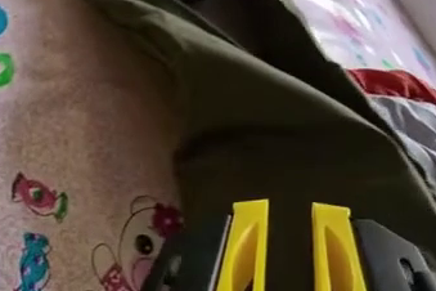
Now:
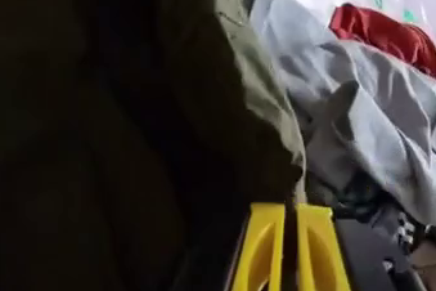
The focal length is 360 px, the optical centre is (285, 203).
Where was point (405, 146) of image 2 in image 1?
[429, 154]
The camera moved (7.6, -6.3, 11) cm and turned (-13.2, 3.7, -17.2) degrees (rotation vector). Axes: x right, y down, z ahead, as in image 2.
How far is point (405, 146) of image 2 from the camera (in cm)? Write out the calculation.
Match in image 1: (429, 154)
Lens distortion: too large to triangulate
Depth ≈ 40.9 cm
